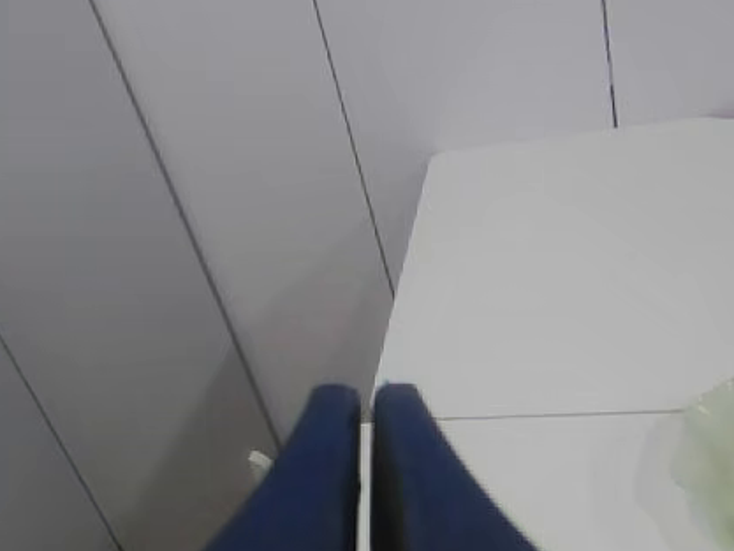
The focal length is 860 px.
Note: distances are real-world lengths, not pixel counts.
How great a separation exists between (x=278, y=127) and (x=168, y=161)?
0.215 meters

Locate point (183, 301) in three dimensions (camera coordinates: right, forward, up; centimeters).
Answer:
(-32.3, 152.6, -4.6)

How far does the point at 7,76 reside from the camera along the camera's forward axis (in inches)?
46.00

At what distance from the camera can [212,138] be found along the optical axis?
141.4cm

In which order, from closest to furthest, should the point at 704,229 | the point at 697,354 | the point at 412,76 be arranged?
the point at 697,354 < the point at 704,229 < the point at 412,76

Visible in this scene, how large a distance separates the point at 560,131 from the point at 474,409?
0.584 m

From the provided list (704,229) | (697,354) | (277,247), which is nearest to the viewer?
(697,354)

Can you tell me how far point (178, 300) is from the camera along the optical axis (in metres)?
1.511

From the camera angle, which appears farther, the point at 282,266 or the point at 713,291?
the point at 282,266

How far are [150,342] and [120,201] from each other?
0.801 ft

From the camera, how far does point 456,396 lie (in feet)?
2.906

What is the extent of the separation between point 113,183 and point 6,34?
0.284m

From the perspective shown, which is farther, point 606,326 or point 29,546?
point 29,546

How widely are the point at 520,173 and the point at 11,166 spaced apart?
0.711 m

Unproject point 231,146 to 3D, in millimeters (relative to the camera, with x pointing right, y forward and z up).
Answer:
(-225, 1419, 213)

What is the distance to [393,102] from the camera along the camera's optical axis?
1.317 metres

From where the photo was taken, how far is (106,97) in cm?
133.8

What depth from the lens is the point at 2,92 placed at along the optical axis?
1161 mm

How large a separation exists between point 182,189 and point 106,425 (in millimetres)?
410

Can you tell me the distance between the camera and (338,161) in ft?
4.592

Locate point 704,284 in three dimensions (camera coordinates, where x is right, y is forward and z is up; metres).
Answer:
(0.362, 0.943, -0.009)

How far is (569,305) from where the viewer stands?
96.6 cm
